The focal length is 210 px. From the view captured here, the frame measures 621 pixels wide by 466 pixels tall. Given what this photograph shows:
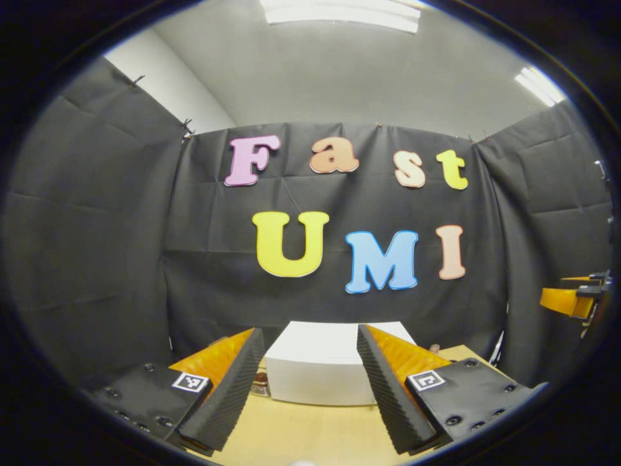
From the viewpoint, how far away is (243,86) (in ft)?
6.46

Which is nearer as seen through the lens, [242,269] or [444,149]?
[242,269]

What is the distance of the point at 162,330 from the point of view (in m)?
0.72

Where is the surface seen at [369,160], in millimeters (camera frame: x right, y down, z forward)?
(322, -451, 1042)

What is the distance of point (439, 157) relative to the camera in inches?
40.97

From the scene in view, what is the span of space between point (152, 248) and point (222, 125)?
87.44 inches

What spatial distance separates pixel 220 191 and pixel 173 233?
36.3 cm

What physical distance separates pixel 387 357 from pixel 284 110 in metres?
2.96

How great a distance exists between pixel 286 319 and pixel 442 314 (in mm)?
799

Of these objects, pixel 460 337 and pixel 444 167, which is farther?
pixel 444 167

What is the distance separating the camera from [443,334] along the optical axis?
0.80m

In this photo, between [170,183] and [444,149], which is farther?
[444,149]

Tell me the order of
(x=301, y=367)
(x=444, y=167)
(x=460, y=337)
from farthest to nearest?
(x=444, y=167), (x=460, y=337), (x=301, y=367)

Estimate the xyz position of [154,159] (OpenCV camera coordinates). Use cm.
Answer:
(-85.8, -46.5, 82.7)

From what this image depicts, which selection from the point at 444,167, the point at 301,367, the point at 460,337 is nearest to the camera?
the point at 301,367

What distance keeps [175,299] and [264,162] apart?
37.51 inches

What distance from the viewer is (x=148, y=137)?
77.6 centimetres

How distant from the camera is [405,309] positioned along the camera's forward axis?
865 millimetres

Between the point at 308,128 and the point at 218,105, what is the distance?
1.99 meters

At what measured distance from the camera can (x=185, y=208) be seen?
3.064ft

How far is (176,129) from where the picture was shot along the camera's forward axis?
1.02 metres

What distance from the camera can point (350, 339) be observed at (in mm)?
579

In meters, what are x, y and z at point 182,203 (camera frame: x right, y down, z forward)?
(-0.680, -0.180, 0.936)
